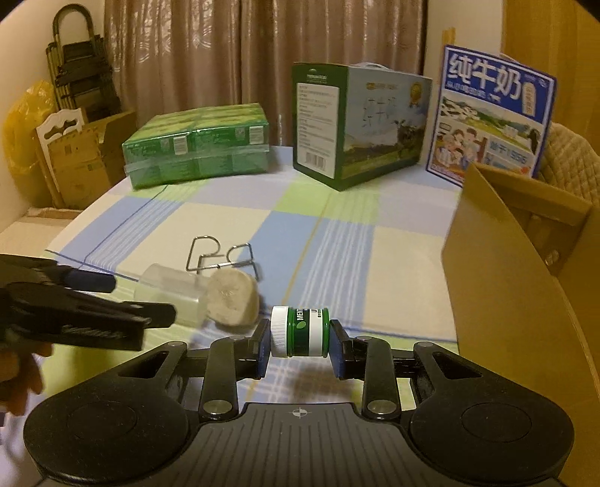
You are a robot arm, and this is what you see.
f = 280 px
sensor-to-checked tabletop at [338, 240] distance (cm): 34.7
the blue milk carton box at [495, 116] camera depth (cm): 36.1
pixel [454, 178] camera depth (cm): 49.1
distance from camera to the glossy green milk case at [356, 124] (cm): 38.6
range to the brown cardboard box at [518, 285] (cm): 13.7
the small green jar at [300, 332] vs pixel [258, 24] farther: pixel [258, 24]
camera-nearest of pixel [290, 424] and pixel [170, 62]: pixel [290, 424]
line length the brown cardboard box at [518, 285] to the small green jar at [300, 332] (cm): 13.9
